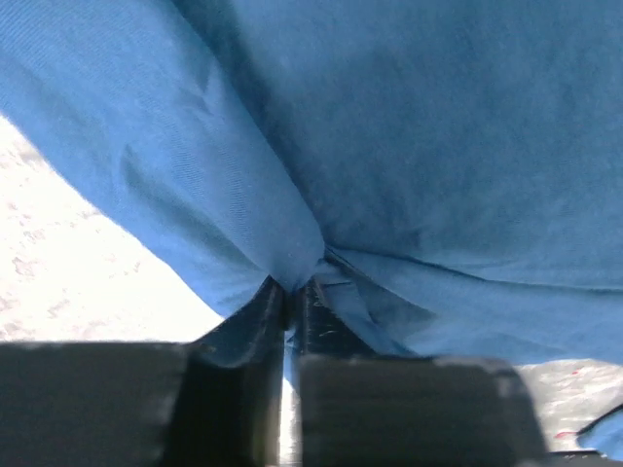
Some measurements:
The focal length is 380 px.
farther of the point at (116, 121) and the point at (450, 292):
point at (450, 292)
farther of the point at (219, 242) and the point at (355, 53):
point at (219, 242)
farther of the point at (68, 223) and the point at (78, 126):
point at (68, 223)
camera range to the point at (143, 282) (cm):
17.8
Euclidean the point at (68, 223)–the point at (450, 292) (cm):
16.1
